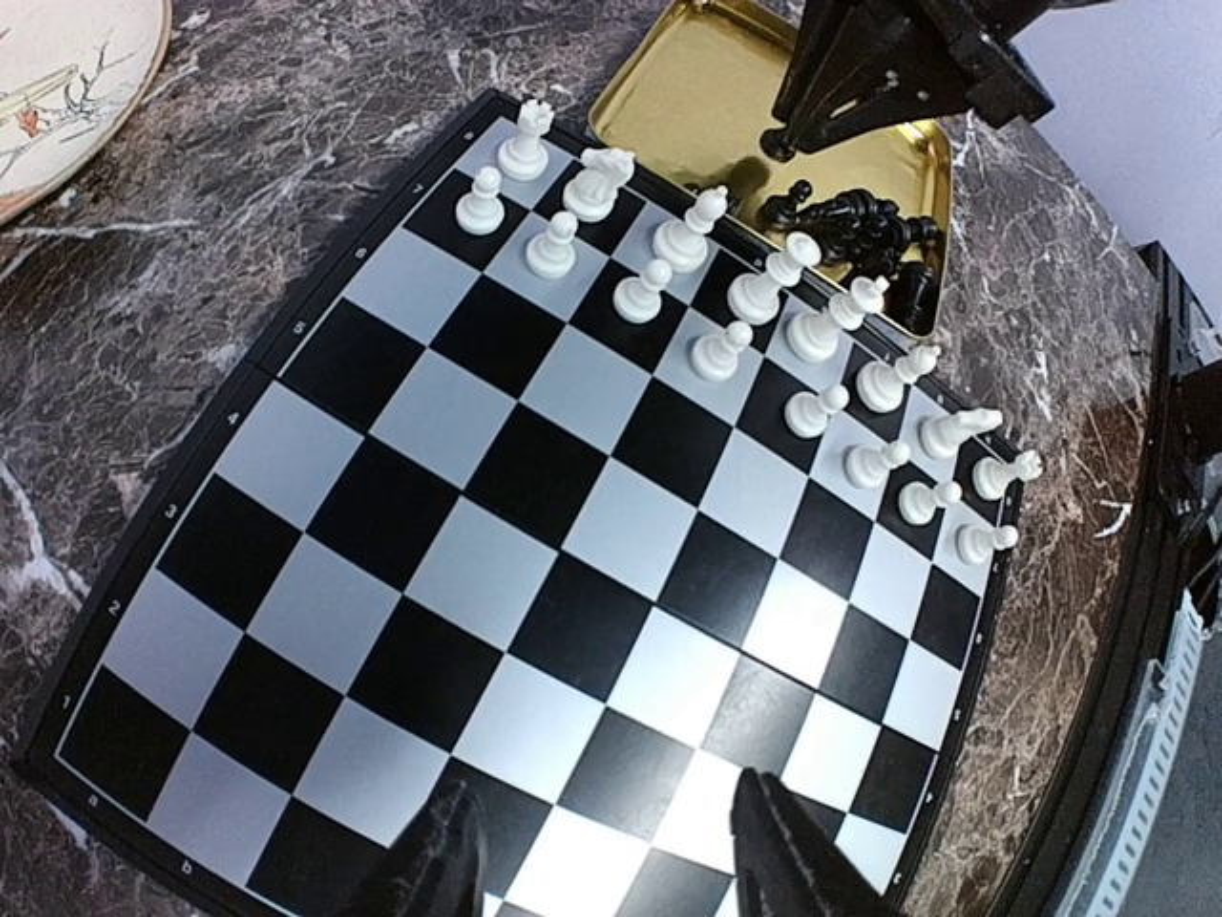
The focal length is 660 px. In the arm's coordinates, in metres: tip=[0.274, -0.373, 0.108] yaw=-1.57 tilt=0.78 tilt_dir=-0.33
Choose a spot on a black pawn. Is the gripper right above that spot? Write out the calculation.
Black pawn: at (778, 214)
Where the gripper would land: (518, 749)
Gap right in the picture ≈ 0.108 m
Gap up in the picture ≈ 0.201 m
Picture right, in the arm's axes = (cos(yaw), sin(yaw)) = (cos(-1.57), sin(-1.57)) = (0.001, -1.000)
Picture up, in the arm's axes = (-sin(yaw), cos(yaw)) = (1.000, 0.001)
Move = gap right * picture right + gap up * picture up = 0.108 * (0.001, -1.000) + 0.201 * (1.000, 0.001) = (0.201, -0.108) m
Goal = tip + move = (0.274, -0.373) + (0.201, -0.108) = (0.475, -0.481) m
Length of the move = sqrt(0.201^2 + (-0.108)^2) = 0.228 m
Lined up (within 0.02 m)? 0.228 >= 0.02, so no
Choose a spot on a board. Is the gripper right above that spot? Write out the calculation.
Board: at (464, 535)
Where the gripper would land: (518, 749)
Gap right in the picture ≈ -0.015 m
Gap up in the picture ≈ 0.058 m
Picture right, in the arm's axes = (cos(yaw), sin(yaw)) = (cos(-1.57), sin(-1.57)) = (0.001, -1.000)
Picture up, in the arm's axes = (-sin(yaw), cos(yaw)) = (1.000, 0.001)
Move = gap right * picture right + gap up * picture up = -0.015 * (0.001, -1.000) + 0.058 * (1.000, 0.001) = (0.058, 0.015) m
Goal = tip + move = (0.274, -0.373) + (0.058, 0.015) = (0.332, -0.358) m
Length of the move = sqrt(0.058^2 + 0.015^2) = 0.060 m
Lined up (within 0.02 m)? 0.060 >= 0.02, so no
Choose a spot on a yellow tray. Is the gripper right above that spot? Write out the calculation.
Yellow tray: at (690, 100)
Where the gripper would land: (518, 749)
Gap right in the picture ≈ 0.074 m
Gap up in the picture ≈ 0.266 m
Picture right, in the arm's axes = (cos(yaw), sin(yaw)) = (cos(-1.57), sin(-1.57)) = (0.001, -1.000)
Picture up, in the arm's axes = (-sin(yaw), cos(yaw)) = (1.000, 0.001)
Move = gap right * picture right + gap up * picture up = 0.074 * (0.001, -1.000) + 0.266 * (1.000, 0.001) = (0.266, -0.074) m
Goal = tip + move = (0.274, -0.373) + (0.266, -0.074) = (0.540, -0.447) m
Length of the move = sqrt(0.266^2 + (-0.074)^2) = 0.276 m
Lined up (within 0.02 m)? 0.276 >= 0.02, so no
